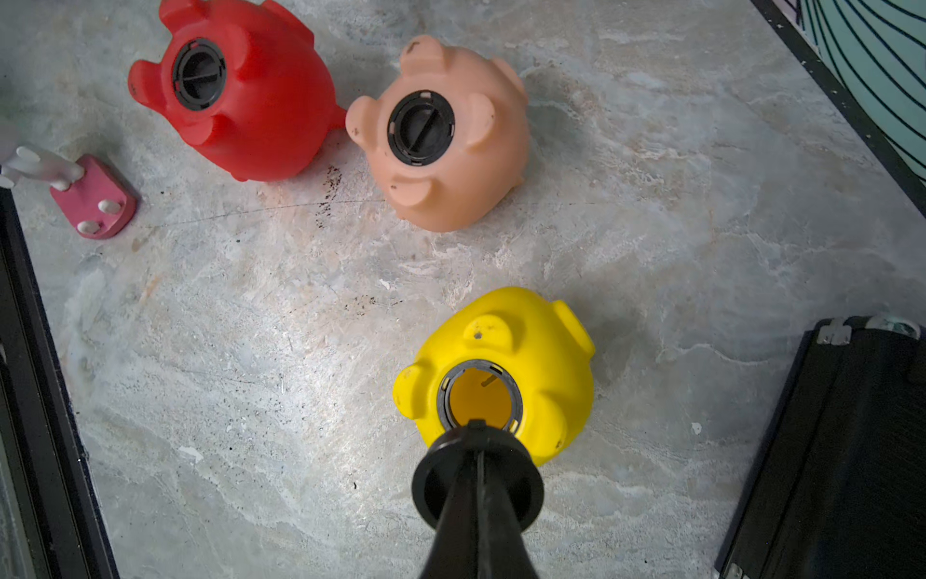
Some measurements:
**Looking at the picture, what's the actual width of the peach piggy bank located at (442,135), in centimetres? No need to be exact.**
around 11 cm

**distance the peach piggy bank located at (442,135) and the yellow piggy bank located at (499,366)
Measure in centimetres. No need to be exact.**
around 14 cm

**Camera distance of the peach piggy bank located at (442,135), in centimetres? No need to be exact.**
around 20 cm

